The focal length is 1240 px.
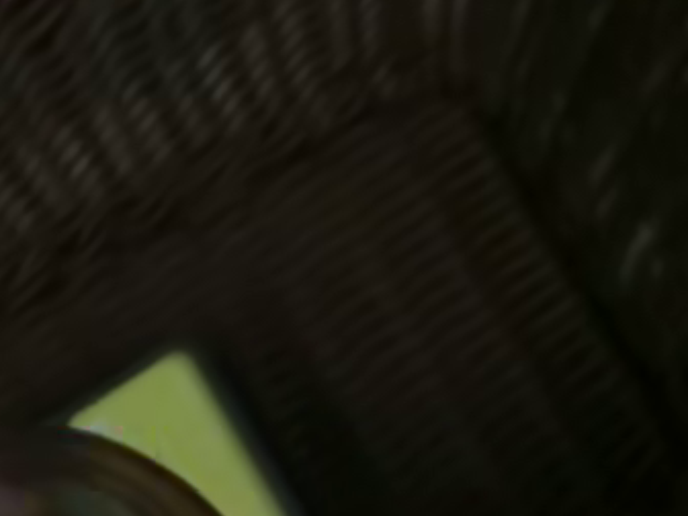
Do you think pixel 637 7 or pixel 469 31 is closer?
pixel 637 7

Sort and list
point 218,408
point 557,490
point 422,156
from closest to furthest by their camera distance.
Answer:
point 218,408 → point 557,490 → point 422,156

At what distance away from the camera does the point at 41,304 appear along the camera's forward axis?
13.92 inches

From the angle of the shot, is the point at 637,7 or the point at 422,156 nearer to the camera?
the point at 637,7

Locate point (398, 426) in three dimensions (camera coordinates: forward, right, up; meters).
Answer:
(0.339, 0.015, -0.046)

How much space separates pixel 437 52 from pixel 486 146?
0.107 ft

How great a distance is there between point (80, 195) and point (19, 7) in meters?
0.060

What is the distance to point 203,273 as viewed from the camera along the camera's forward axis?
1.162 ft

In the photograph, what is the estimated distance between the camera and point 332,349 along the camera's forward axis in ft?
1.135

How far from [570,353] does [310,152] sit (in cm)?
9.4

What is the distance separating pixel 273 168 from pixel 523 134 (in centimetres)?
7.1

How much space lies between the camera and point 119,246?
359 mm

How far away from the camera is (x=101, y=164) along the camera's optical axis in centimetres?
35.7

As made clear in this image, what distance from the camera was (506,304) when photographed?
0.347 metres

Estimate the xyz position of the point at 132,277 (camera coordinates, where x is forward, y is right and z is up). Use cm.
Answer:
(35.4, -6.1, -0.5)

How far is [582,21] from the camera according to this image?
0.329 metres

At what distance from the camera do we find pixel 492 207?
13.98 inches

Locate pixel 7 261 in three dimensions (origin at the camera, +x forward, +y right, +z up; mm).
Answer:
(358, -99, -1)

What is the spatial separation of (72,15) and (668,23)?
149mm

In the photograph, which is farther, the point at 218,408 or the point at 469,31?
the point at 469,31

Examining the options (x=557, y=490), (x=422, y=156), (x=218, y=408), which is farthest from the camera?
(x=422, y=156)

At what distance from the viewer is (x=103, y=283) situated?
35.4cm

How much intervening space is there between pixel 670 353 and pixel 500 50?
95 millimetres
